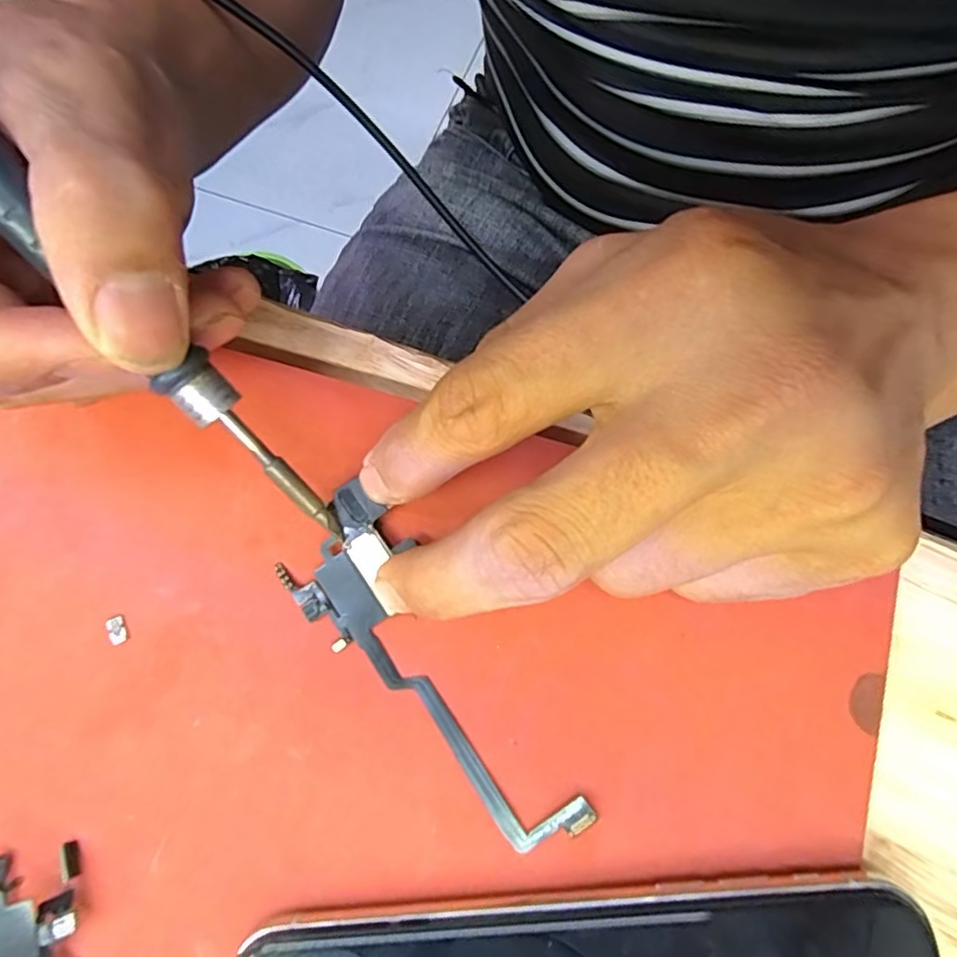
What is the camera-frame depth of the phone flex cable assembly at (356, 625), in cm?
13.8
